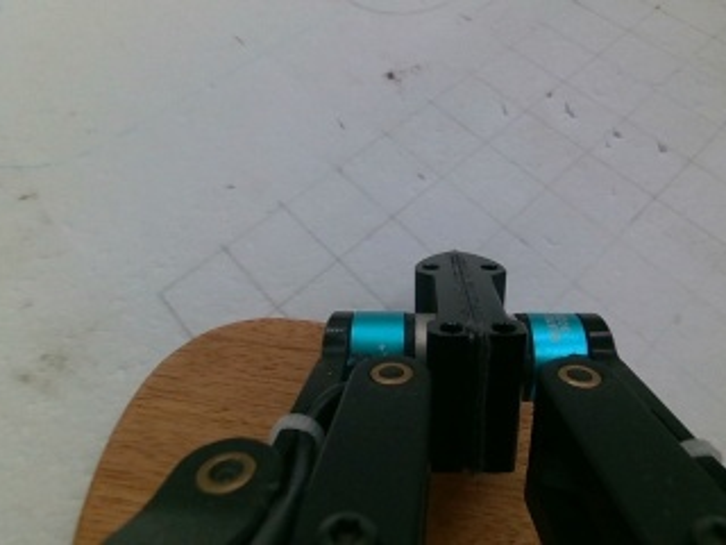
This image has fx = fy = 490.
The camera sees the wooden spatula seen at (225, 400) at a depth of 4 in.
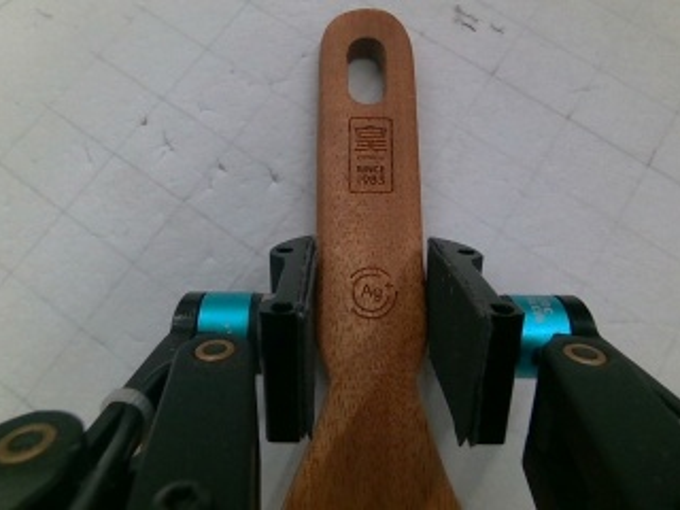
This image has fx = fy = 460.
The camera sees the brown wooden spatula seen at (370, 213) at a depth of 4 in.
